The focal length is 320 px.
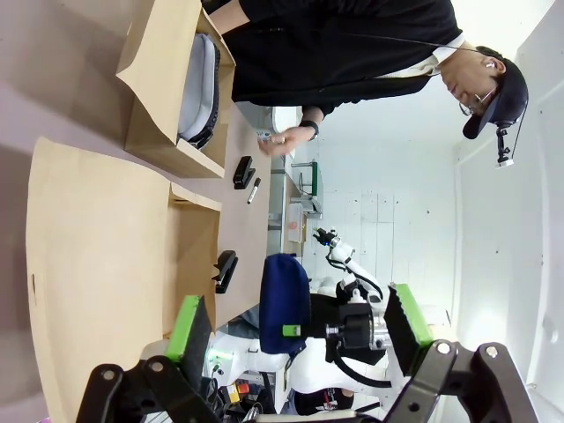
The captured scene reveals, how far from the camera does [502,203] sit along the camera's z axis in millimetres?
2448

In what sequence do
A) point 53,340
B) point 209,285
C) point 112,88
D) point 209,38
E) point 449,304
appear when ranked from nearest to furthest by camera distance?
point 53,340 → point 112,88 → point 209,38 → point 209,285 → point 449,304

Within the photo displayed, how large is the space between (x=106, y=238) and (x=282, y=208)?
6.580 feet

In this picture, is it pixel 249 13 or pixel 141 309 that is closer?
pixel 141 309

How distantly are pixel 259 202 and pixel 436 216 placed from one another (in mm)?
2799

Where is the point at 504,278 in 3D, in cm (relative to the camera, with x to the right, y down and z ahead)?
(196.5, 54.5, 230.8)

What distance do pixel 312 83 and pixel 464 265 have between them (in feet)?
10.249

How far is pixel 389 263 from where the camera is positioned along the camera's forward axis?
3.283 meters

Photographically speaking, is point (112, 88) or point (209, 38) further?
point (209, 38)

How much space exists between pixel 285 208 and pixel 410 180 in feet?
5.956

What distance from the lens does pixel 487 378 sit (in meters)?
0.077

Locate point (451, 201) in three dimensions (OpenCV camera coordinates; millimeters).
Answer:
(1924, -168, 3277)

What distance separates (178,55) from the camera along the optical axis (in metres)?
0.365

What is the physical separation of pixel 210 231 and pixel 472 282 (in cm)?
316.9

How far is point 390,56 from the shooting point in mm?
656

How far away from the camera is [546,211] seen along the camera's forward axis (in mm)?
1823

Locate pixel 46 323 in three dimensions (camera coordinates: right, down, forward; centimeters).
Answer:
(-18.5, 8.5, 19.3)

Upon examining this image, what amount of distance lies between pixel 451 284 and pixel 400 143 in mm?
1701

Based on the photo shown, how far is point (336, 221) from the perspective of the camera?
3.435 meters

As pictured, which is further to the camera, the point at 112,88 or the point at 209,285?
the point at 209,285

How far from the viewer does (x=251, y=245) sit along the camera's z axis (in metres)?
1.051

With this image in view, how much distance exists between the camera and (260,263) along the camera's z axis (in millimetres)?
1176

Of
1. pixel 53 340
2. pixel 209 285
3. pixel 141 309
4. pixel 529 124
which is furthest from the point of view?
pixel 529 124
